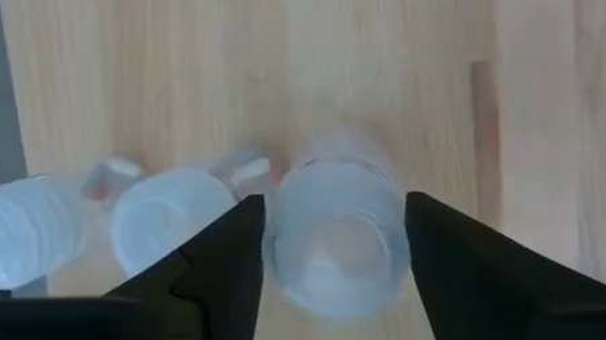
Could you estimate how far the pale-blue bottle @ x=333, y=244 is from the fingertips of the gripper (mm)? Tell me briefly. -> 14 millimeters in a straight line.
